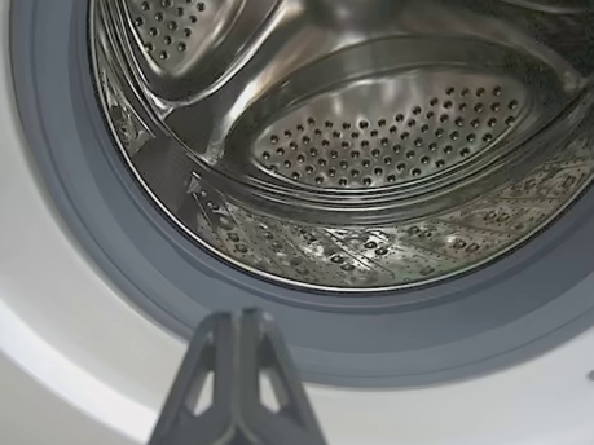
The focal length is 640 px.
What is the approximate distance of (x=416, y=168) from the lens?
0.746 metres

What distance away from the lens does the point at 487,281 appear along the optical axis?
402mm

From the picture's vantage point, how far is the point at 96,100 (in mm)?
357

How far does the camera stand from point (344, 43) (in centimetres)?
68.1

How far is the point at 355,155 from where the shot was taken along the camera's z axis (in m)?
0.741

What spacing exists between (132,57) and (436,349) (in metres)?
0.499

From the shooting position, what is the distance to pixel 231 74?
27.88 inches

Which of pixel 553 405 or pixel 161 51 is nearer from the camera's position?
pixel 553 405

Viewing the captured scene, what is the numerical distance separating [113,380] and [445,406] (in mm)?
215

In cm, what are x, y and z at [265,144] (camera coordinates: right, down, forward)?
(-3.7, -8.8, 74.4)

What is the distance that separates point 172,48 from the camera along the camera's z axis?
70.4 cm

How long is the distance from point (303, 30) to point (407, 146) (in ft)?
0.560

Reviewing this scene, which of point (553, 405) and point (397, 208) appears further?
point (397, 208)

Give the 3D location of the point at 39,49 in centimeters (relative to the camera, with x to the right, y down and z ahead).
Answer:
(-12.3, -8.2, 30.7)

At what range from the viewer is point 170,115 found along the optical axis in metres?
0.740

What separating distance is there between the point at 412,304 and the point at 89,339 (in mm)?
208

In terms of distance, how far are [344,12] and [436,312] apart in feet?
1.232

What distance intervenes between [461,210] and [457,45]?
17.0 cm

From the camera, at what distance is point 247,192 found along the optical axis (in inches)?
29.85

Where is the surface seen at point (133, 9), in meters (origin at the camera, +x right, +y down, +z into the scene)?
(-0.175, -0.226, 0.698)

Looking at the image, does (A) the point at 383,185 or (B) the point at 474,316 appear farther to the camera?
(A) the point at 383,185
